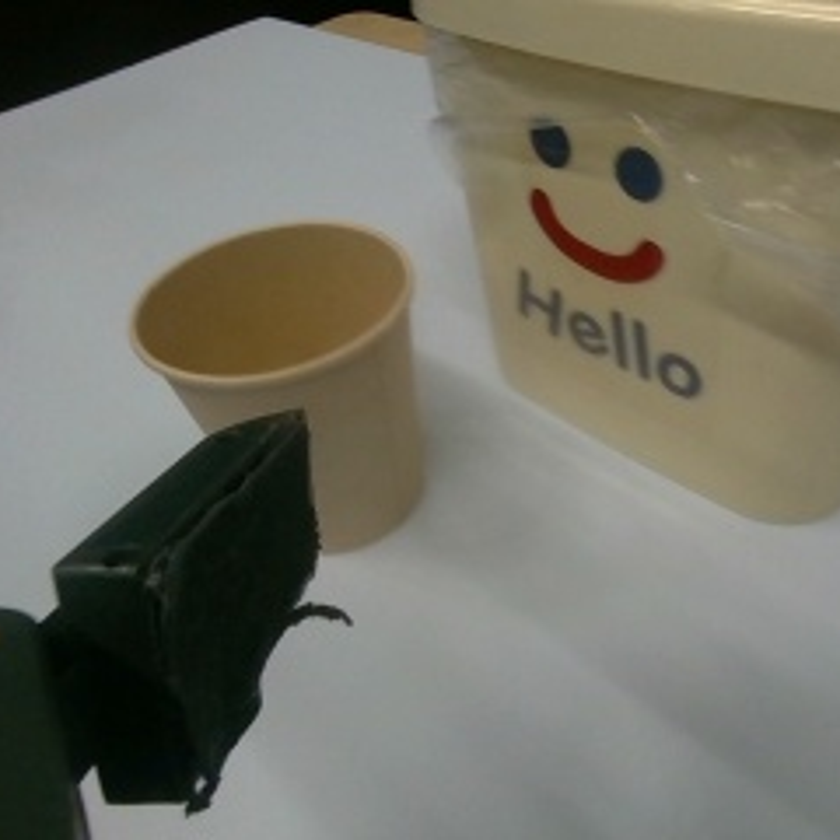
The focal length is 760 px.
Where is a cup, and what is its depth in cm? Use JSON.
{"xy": [288, 376], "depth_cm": 17.7}
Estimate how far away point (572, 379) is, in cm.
25.5
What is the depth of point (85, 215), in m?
0.412
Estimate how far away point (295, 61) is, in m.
0.559
